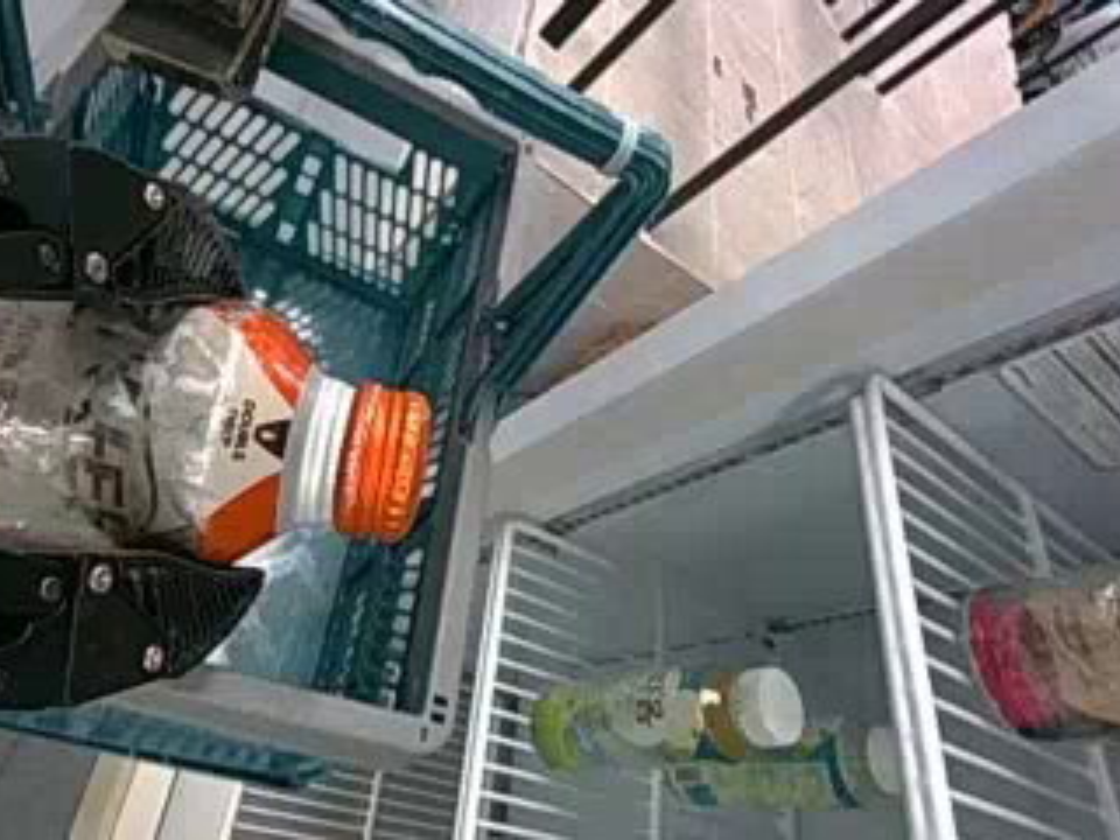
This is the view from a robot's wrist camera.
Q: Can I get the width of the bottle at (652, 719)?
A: I'd estimate 5.2 centimeters.
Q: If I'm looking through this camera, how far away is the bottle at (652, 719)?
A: Approximately 44.2 centimeters.
